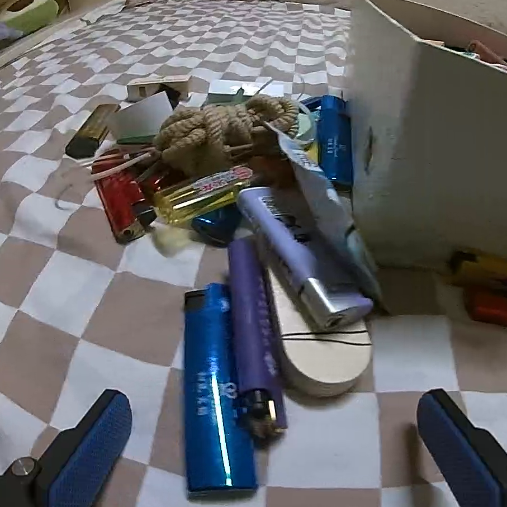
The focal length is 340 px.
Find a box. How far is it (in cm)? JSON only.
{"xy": [468, 157], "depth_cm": 11.3}
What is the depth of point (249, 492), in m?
0.098
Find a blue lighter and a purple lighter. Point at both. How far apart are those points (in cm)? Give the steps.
Blue lighter: pixel (219, 463), depth ~ 9.5 cm
Purple lighter: pixel (260, 394), depth ~ 10.5 cm
Difference across the image ~ 2.3 cm
Depth difference = 10.5 - 9.5 = 1.0 cm
Total distance = sqrt(difference across the image**2 + depth difference**2) = sqrt(2.3**2 + 1.0**2) = 2.5 cm
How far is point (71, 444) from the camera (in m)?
0.074
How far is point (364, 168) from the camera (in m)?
0.168
